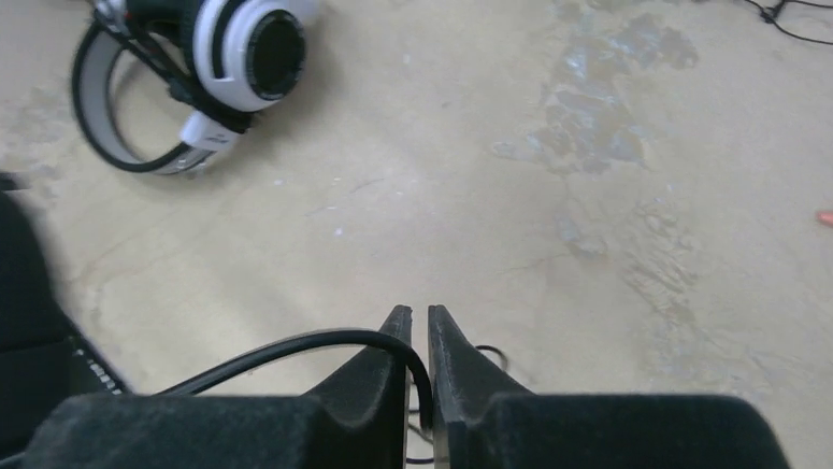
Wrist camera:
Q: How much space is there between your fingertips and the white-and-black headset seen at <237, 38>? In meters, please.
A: about 0.274 meters
